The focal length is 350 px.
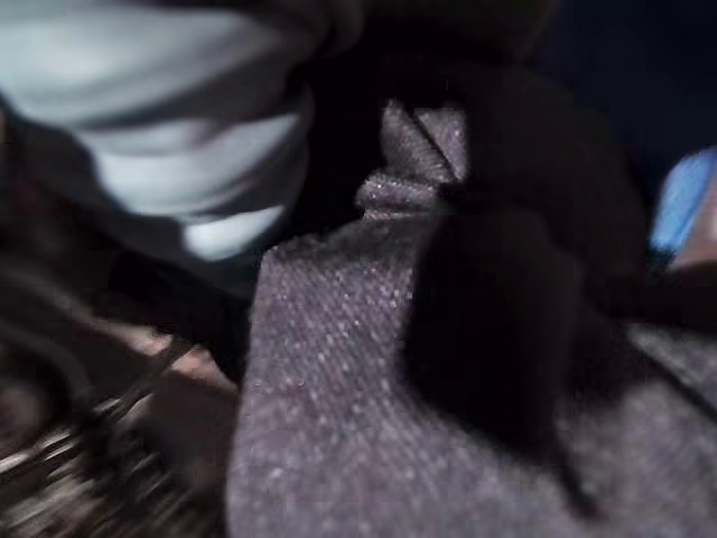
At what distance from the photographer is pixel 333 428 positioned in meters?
0.062

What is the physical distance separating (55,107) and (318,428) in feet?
0.224

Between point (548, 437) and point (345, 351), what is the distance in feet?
0.115

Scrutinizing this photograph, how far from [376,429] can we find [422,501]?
12 mm

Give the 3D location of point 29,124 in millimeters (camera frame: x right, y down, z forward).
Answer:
(-54, -28, 60)

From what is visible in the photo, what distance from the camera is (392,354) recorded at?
6.3cm

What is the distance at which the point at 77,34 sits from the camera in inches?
1.90

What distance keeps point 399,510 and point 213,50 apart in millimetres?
74

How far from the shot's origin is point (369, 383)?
6.3cm

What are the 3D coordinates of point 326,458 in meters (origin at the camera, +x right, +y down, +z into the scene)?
(-0.003, 0.029, 0.060)

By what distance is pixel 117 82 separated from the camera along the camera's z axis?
0.052 metres

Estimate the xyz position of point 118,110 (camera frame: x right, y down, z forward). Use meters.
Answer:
(-0.036, -0.028, 0.057)

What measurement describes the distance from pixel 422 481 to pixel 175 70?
72 millimetres

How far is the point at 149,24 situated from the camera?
52 millimetres

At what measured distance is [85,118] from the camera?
5.8 centimetres

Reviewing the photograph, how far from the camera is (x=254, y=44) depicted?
5.4cm

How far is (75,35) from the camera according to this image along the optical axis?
0.048 meters
